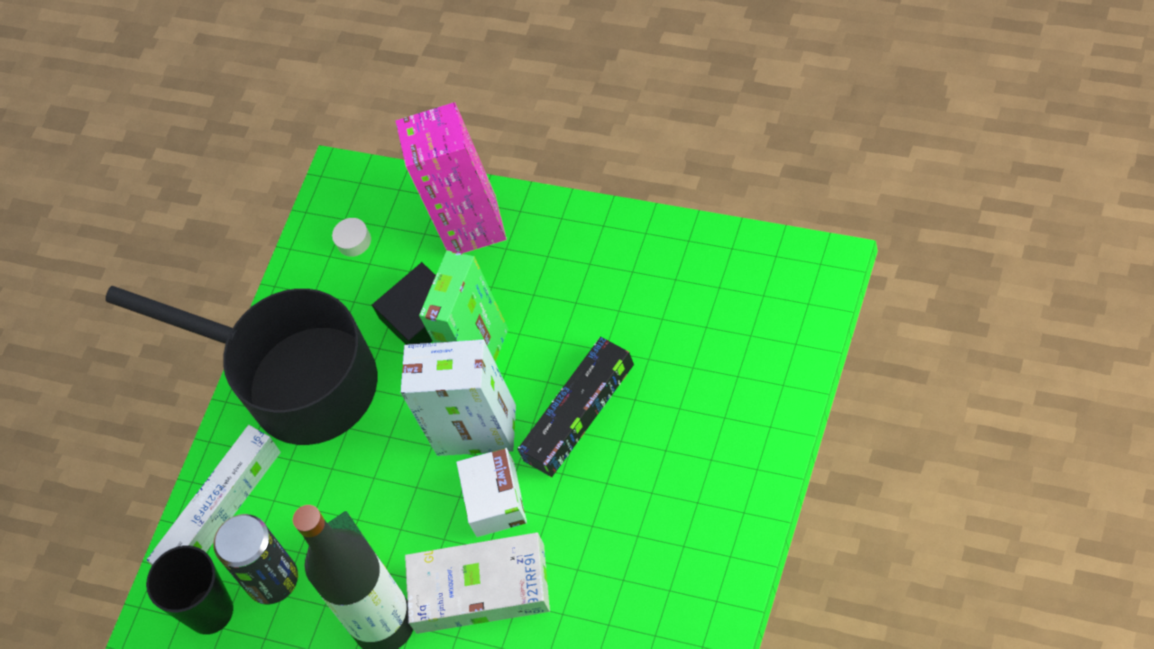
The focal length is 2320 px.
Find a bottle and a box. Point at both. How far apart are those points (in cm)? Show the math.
Bottle: at (353, 582), depth ≈ 252.0 cm
Box: at (491, 492), depth ≈ 270.7 cm
Gap across the image ≈ 16.6 cm
Depth gap = 270.7 − 252.0 = 18.7 cm
Total distance = √(gap across the image² + depth gap²) = √(16.6² + 18.7²) = 25.0 cm
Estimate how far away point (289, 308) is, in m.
2.869
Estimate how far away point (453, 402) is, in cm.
266.8
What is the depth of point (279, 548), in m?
2.687
